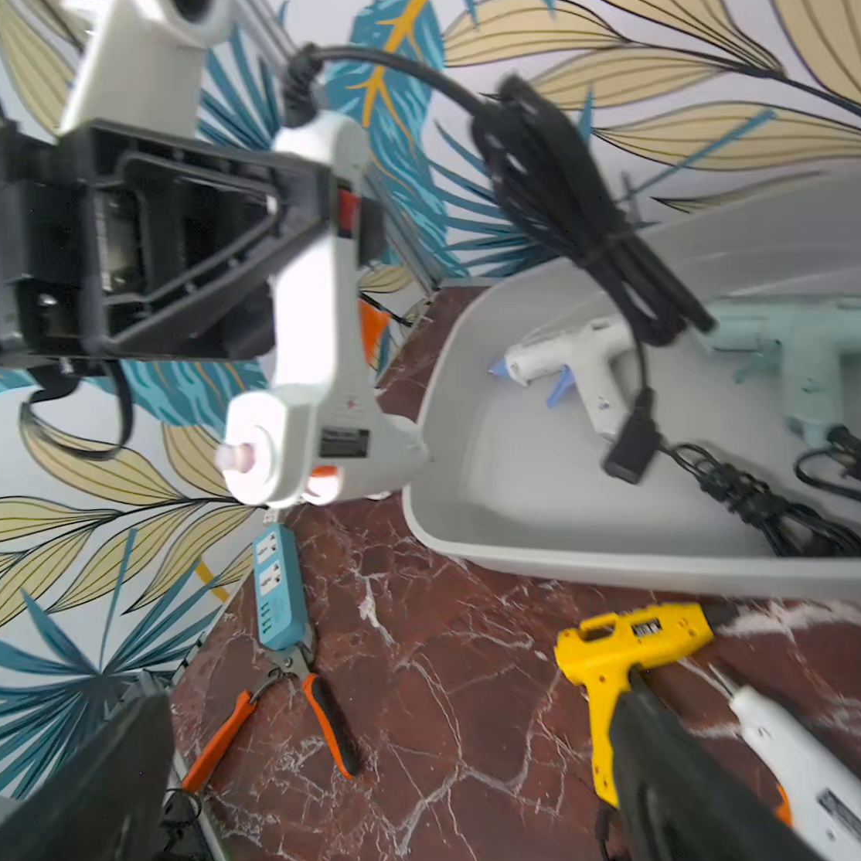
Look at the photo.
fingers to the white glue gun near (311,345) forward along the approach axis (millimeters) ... 86
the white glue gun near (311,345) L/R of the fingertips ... left
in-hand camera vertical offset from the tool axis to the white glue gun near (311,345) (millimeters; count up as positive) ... 38
